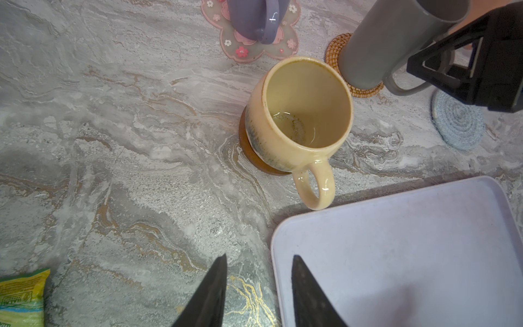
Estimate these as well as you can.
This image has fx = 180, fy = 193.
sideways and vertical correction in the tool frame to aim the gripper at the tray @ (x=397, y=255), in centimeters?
right: 18.5 cm and down: 13.0 cm
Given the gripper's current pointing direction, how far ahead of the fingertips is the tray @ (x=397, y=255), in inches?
approx. 4.1 in
